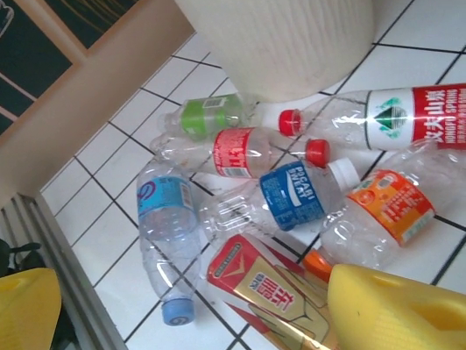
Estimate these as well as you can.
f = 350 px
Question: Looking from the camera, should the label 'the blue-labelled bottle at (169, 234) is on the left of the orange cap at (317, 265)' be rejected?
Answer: No.

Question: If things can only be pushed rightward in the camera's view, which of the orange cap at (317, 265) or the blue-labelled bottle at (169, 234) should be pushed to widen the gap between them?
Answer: The orange cap.

